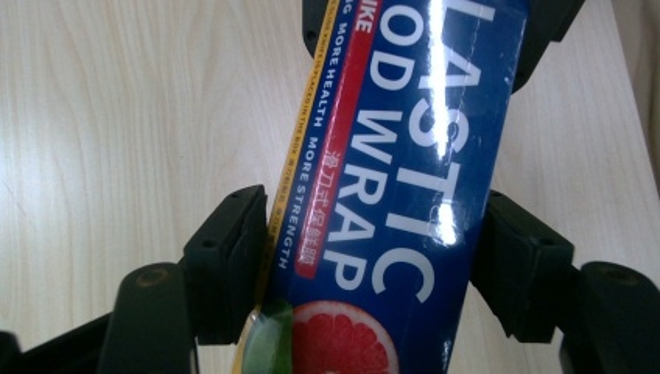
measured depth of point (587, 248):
8 inches
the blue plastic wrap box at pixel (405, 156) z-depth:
4 inches
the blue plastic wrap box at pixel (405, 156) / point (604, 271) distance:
2 inches
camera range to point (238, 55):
9 inches
